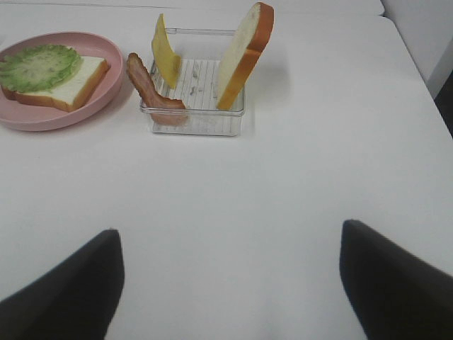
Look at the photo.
Measure how far the bacon strip sits above or below the gripper's centerline in the wrist view.
=> Up 0.014 meters.
How far forward must the end effector still travel before its fingertips draw level with the bacon strip?
=> 0.347 meters.
Based on this wrist cam shot, is the bacon strip left of where the TCP is now? Return a boolean.
=> True
